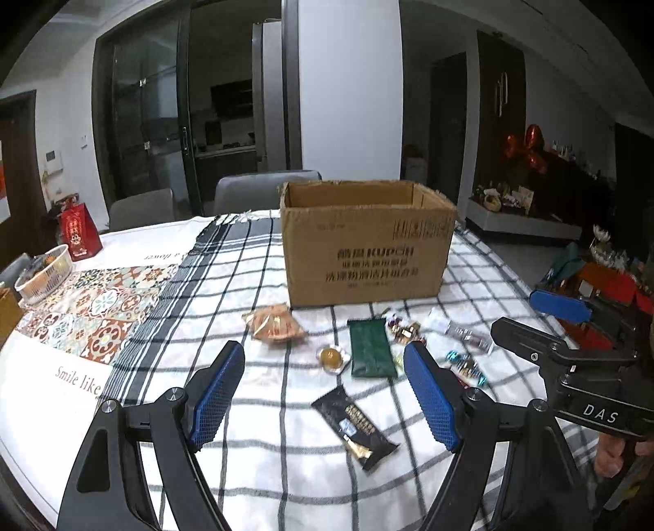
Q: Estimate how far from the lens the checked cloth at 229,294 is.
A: 40.0 cm
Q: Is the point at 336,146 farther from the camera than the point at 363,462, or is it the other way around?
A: the point at 336,146
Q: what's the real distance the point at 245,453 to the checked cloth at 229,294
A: 26.6 cm
